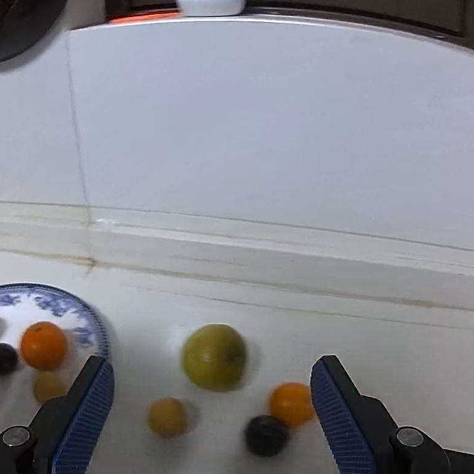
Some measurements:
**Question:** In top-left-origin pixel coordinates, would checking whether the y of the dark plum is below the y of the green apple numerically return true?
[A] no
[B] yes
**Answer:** [A]

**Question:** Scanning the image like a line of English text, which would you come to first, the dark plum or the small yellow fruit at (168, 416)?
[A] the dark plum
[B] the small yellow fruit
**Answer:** [B]

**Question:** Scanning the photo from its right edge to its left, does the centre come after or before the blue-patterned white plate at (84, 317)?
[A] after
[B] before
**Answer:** [B]

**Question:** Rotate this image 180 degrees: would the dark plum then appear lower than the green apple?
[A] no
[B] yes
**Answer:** [A]

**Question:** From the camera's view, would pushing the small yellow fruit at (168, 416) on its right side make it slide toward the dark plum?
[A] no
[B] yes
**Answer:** [A]

